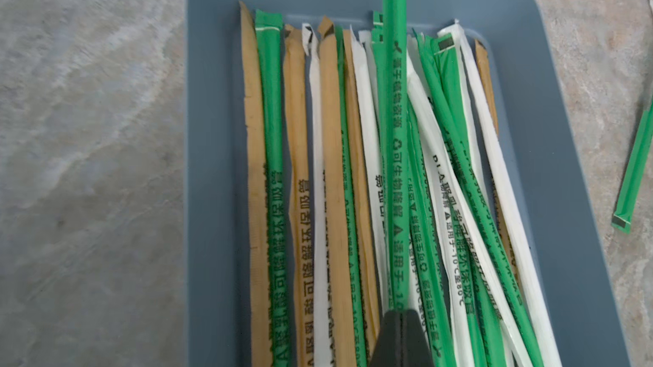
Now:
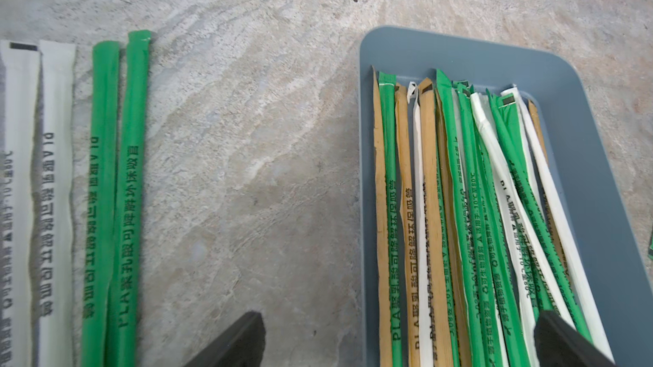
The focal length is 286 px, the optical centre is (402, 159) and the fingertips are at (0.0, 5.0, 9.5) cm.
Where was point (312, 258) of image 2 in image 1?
[160, 292]
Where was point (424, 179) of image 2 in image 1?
[324, 164]
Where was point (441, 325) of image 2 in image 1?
[345, 359]
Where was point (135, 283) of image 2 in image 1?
out of view
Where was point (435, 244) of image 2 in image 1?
[339, 252]
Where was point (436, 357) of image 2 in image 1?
out of view
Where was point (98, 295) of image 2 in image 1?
out of view
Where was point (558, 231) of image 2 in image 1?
[503, 211]
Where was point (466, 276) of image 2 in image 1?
[383, 288]
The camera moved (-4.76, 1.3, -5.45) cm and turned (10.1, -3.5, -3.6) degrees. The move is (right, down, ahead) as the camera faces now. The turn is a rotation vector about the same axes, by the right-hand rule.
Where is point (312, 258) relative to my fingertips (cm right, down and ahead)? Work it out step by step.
In image 1: (160, 292)
Lens distortion: small
With the camera's turn undone = (160, 292) rotated by (-10.1, 3.5, 3.6) degrees = (157, 334)
Shift in x = 157 − 312 = -155 px
Pixels from centre = 157 − 402 = -245 px
Depth = (focal length × move right − pixels from centre × move ahead) ÷ shift = (286 × (-4.76) − (-245) × (-5.45)) ÷ (-155) = (-1361.36 − 1335.25) ÷ (-155) = -2696.61 ÷ (-155) = 17.4 cm
Right of the camera ≈ -5.5 cm
Down from the camera ≈ 5.7 cm
From the fingertips = (right, down, depth) − fingertips = (-5.5, 5.7, 17.4) − (0.0, 5.0, 9.5) = (-5.5, 0.7, 7.9) cm
Between the fingers? no
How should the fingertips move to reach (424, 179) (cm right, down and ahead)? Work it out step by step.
In image 1: (324, 164)
Lens distortion: small
With the camera's turn undone = (324, 164) rotated by (-10.1, 3.5, 3.6) degrees = (340, 210)
Shift in x = 340 − 424 = -84 px
Pixels from centre = 340 − 402 = -62 px
Depth = (focal length × move right − pixels from centre × move ahead) ÷ shift = (286 × (-4.76) − (-62) × (-5.45)) ÷ (-84) = (-1361.36 − 337.9) ÷ (-84) = -1699.26 ÷ (-84) = 20.2 cm
Right of the camera = (x − centre x) × depth ÷ focal length = (424 − 402) × 20.2 ÷ 286 = 1.6 cm
Down from the camera = (y − centre y) × depth ÷ focal length = (179 − 159) × 20.2 ÷ 286 = 1.4 cm
From the fingertips = (right, down, depth) − fingertips = (1.6, 1.4, 20.2) − (0.0, 5.0, 9.5) = (1.6, -3.6, 10.7) cm
Between the fingers? no
